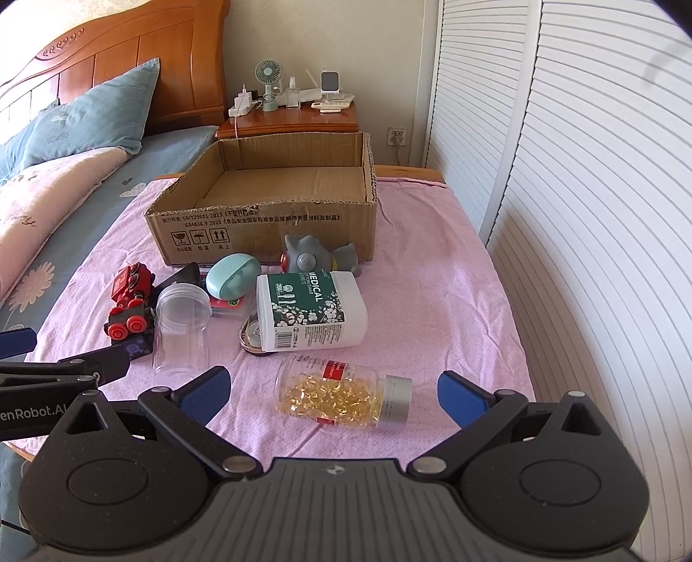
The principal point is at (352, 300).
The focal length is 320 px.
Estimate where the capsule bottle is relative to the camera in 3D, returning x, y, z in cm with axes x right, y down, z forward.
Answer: [0.4, 6.6, 20.6]
